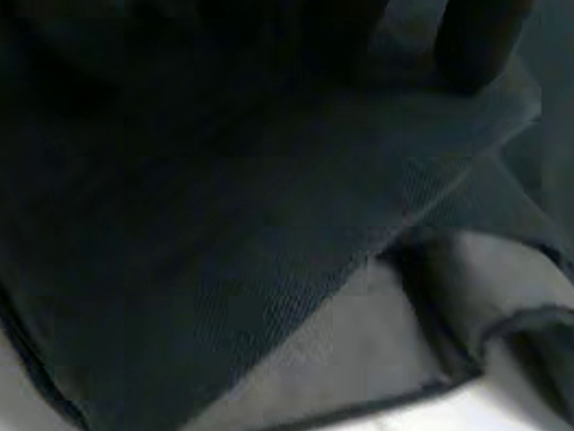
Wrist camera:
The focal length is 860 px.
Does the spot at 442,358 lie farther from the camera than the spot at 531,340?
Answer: no
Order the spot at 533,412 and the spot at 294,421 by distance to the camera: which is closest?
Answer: spot at 294,421
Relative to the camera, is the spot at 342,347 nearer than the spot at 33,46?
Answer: no
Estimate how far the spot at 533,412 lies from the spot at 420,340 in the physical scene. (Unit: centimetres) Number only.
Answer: 7.4
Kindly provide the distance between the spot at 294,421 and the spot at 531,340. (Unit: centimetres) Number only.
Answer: 14.5
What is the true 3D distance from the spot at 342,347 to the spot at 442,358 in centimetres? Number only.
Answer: 4.7
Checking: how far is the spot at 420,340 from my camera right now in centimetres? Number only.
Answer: 25.8
